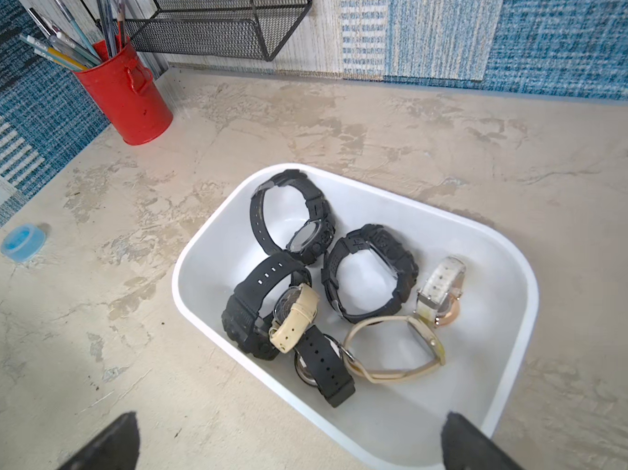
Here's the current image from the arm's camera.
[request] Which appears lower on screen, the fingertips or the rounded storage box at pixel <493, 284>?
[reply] the fingertips
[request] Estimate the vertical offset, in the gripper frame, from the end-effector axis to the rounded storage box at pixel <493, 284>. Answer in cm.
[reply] 2.6 down
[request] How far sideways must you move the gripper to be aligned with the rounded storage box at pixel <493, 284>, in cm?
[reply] 14.7 right
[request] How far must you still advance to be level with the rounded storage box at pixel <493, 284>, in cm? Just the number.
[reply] 13.3
